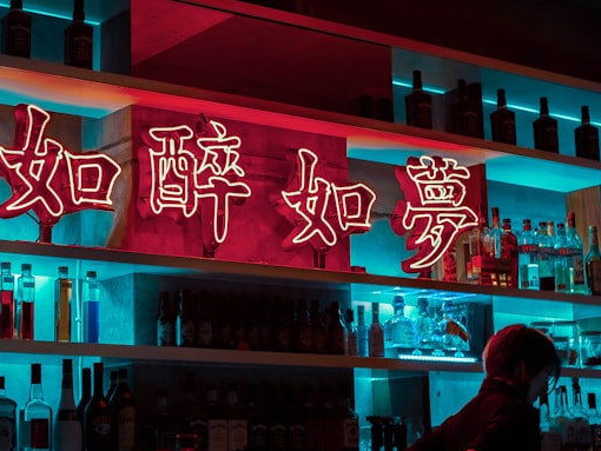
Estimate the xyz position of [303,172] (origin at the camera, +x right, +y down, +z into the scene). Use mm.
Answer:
(10, -191, 4383)

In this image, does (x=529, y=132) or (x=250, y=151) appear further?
(x=529, y=132)

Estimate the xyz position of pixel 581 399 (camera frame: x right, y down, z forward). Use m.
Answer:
(1.20, 0.75, 5.31)

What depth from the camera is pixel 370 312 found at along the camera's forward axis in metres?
4.79

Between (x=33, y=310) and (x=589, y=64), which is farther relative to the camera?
(x=589, y=64)

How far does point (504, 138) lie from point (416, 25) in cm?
61

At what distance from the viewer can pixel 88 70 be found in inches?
150

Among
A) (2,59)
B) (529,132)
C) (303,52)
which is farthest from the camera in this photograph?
(529,132)

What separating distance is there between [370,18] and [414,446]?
2.01 metres

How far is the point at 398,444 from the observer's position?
4.55 metres

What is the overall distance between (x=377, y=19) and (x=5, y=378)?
7.19 feet

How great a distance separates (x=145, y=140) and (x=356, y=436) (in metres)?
1.32

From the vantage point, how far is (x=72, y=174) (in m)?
3.76

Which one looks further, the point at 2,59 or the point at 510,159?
the point at 510,159

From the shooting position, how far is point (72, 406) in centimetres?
373

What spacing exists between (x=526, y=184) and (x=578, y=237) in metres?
0.33

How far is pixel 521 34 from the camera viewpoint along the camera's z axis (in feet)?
18.3

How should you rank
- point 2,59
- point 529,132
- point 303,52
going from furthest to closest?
1. point 529,132
2. point 303,52
3. point 2,59

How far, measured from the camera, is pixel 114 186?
4.01 m

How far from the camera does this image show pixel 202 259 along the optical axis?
3.88 meters

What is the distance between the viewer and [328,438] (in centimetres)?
432

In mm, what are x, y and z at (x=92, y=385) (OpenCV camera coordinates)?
(-661, 510, 3842)

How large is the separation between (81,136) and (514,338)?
1.62 meters
